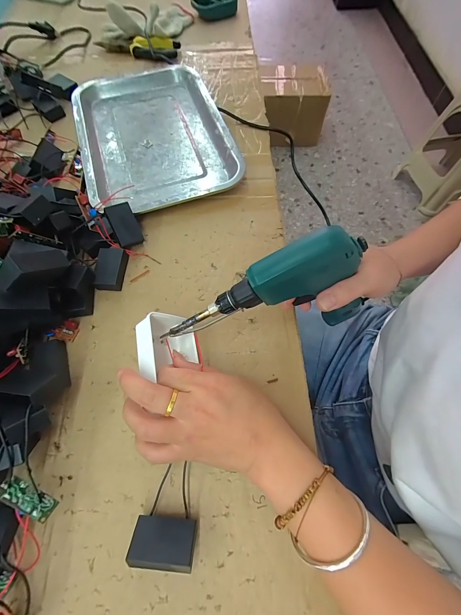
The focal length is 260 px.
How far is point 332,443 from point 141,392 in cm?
30.5

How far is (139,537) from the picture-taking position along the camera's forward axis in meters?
0.197

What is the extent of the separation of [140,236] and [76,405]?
20.0 centimetres

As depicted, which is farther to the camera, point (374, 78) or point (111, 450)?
point (374, 78)

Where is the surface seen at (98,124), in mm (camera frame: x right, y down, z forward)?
(-216, -297, 431)

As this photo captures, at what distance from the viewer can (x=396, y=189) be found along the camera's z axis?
1.530 meters

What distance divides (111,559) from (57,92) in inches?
24.94

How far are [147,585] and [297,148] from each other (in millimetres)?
1953

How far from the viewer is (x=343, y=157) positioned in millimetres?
1645

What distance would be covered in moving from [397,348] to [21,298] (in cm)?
33.9

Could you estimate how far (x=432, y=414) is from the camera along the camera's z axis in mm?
176

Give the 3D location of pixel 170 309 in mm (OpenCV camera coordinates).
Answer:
(-69, 2, 299)

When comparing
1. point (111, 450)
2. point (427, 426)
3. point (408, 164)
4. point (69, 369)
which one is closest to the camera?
point (427, 426)

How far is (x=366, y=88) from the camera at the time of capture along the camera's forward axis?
1.999 meters

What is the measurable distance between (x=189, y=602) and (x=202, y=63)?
2.449ft

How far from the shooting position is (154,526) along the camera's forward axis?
0.204m

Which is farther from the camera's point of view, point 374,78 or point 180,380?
point 374,78

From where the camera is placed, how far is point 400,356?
0.232 m

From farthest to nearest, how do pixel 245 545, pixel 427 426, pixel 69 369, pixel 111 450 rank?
1. pixel 69 369
2. pixel 111 450
3. pixel 245 545
4. pixel 427 426

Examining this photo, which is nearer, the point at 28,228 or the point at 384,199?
the point at 28,228

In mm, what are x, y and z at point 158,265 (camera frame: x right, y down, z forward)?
(-89, -51, 323)

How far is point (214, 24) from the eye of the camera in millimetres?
571

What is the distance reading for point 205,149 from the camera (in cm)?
40.0
